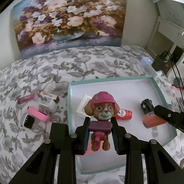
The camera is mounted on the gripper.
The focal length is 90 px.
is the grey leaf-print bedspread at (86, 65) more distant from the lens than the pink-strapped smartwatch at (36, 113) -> yep
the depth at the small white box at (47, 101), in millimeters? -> Estimated at 196 mm.
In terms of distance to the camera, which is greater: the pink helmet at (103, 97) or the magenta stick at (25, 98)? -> The magenta stick, by depth.
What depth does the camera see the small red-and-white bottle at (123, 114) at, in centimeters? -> I'd estimate 19.6 cm.
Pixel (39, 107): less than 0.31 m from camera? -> yep
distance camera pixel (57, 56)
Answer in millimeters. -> Somewhere near 362 mm.
